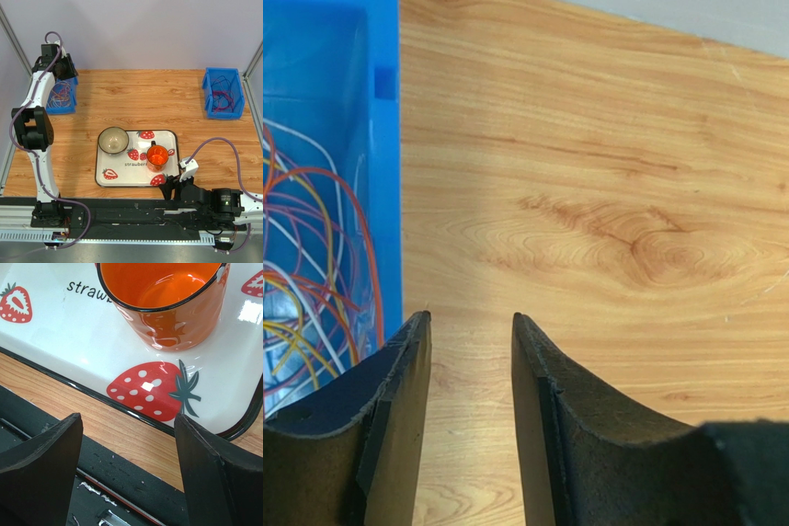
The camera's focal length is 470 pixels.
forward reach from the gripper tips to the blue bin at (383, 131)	5.7 cm
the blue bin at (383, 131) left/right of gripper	left
